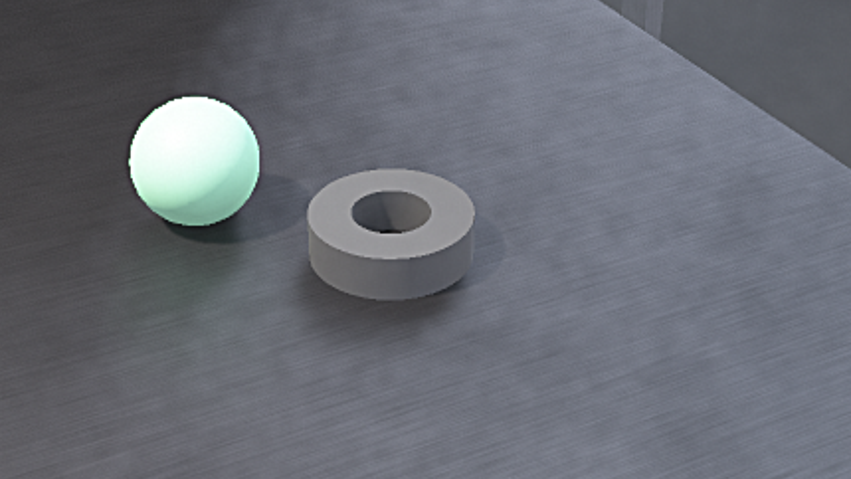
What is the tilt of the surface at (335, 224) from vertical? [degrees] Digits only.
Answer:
90
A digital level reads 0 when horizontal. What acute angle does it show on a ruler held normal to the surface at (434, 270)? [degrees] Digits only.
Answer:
0
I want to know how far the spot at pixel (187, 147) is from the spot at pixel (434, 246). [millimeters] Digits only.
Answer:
105
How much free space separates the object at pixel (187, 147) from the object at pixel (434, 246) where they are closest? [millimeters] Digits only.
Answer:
26
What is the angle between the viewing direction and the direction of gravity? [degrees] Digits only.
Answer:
56
